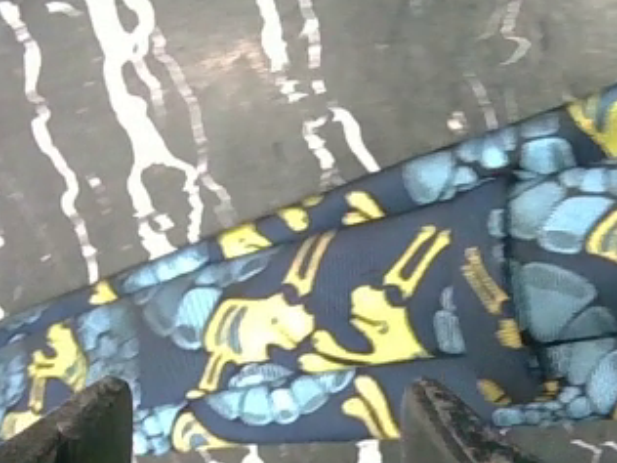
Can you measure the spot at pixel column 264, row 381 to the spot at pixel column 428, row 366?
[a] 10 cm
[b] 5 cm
[b] 5 cm

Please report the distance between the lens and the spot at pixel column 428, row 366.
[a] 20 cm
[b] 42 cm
[a] 20 cm

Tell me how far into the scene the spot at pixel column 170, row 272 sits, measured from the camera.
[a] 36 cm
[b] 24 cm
[b] 24 cm

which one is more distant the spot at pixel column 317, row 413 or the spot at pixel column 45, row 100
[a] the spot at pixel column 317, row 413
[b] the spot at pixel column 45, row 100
[b] the spot at pixel column 45, row 100

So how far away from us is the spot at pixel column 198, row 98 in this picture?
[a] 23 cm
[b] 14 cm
[a] 23 cm

